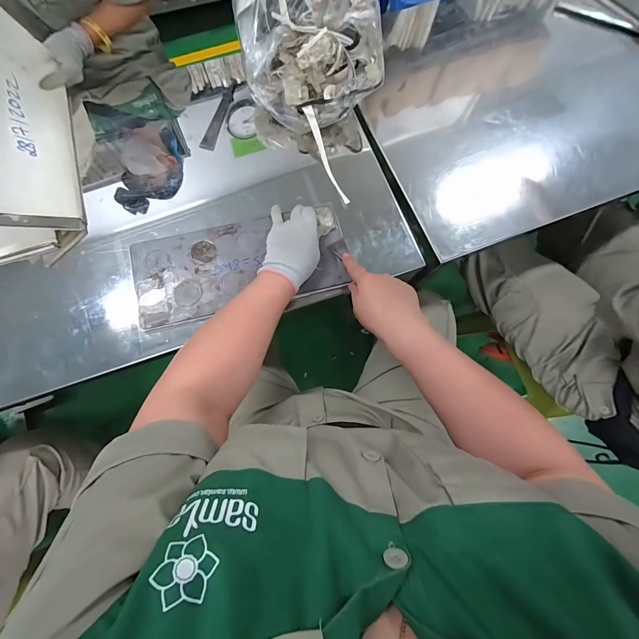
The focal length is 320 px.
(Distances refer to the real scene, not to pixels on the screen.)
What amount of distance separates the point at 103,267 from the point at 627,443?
101.6 centimetres

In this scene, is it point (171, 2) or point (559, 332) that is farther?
point (171, 2)

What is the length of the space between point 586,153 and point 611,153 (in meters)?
0.05

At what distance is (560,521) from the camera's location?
23.3cm

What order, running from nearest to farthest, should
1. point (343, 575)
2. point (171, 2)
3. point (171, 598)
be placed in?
point (171, 598), point (343, 575), point (171, 2)

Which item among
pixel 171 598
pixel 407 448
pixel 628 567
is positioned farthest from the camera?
pixel 407 448

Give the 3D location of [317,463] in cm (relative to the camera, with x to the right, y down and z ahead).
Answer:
(-0.3, 11.8, 26.9)

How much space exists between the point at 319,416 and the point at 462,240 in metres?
0.39

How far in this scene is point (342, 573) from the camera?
189 millimetres

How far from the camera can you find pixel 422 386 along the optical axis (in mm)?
407

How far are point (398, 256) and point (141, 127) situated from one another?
0.85m

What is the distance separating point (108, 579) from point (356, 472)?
0.18 meters

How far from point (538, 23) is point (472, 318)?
2.636 feet

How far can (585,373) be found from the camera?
61.9 cm

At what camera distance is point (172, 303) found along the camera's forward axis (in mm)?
496

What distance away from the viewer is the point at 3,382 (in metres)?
0.48

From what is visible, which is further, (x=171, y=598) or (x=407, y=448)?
(x=407, y=448)

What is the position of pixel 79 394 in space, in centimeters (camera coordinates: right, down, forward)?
(-80.3, 24.9, 102.4)

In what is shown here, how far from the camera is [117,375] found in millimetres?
1068

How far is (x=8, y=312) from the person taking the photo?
1.614 feet

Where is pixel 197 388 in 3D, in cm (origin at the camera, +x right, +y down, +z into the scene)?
(-13.2, 7.4, 33.7)

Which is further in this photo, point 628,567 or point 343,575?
point 628,567

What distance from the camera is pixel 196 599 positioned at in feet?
0.53
